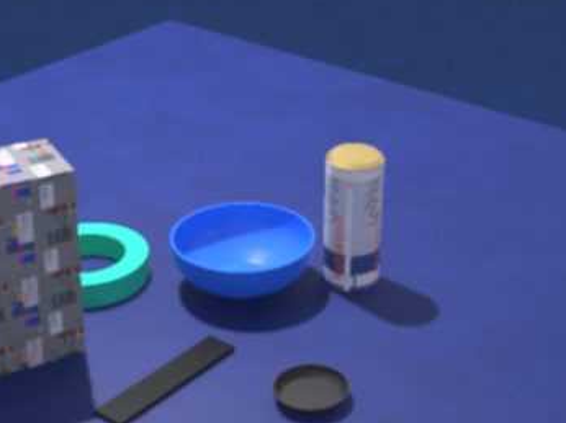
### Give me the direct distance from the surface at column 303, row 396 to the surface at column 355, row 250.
About 17.2 cm

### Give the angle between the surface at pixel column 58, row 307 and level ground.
About 90°

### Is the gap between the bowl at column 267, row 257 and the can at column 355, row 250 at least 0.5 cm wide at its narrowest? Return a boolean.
True

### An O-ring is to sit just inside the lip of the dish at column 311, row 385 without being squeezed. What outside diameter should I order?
About 6.0 cm

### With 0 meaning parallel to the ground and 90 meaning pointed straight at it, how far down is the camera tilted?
About 28°

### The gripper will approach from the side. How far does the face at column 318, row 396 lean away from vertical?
About 90°

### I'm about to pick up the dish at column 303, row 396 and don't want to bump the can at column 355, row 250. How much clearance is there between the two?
About 13.1 cm

